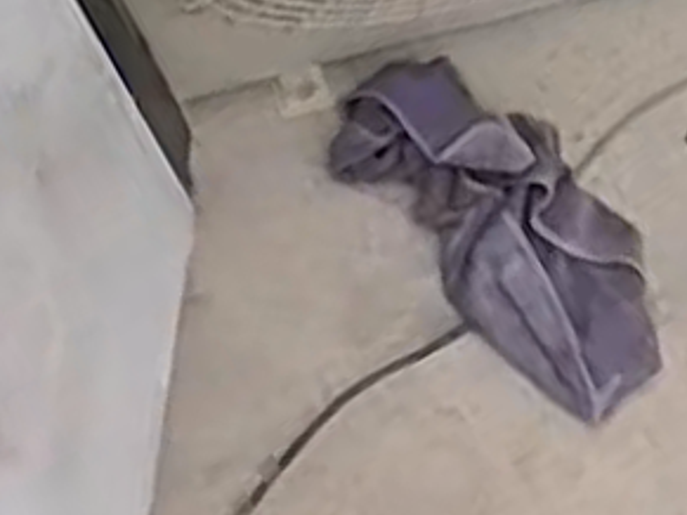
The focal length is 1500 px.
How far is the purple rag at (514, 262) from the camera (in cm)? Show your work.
Edges: (373, 72), (648, 385)
True size ≈ 37.8 cm
Apparent size = √((648 - 373)² + (385 - 72)²) = 417 px
Distance = focal length · true size / apparent size = 1500 · 37.8 / 417 = 136.0 cm
